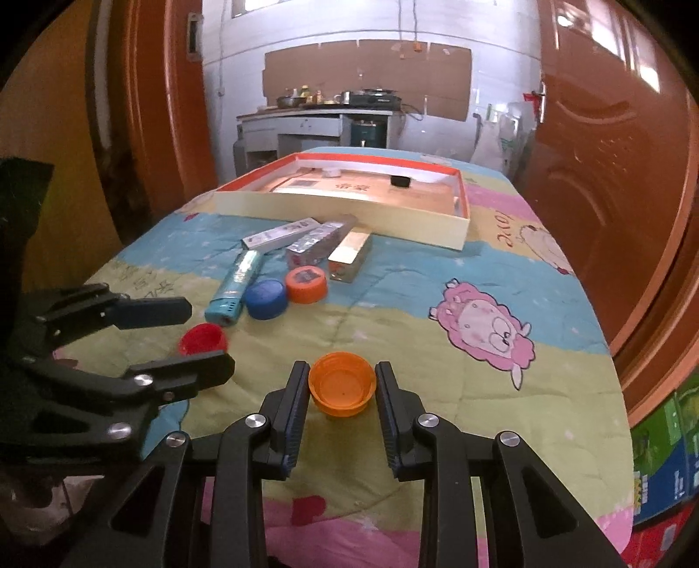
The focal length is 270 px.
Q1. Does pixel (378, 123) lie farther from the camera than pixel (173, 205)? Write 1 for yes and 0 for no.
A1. 1

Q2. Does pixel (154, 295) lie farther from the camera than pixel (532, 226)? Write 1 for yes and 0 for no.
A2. 0

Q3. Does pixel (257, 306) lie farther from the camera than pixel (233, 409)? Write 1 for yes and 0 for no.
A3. 1

